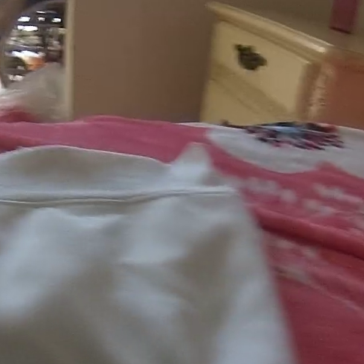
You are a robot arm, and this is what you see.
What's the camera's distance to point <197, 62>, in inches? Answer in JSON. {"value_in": 53.6}
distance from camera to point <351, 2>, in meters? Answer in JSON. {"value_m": 1.039}
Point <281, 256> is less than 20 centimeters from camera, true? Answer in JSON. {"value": false}
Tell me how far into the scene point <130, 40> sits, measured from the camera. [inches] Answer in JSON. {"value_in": 51.1}
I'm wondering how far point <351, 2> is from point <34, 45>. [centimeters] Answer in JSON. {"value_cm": 153.6}
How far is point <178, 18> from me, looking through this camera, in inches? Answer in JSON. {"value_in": 50.8}
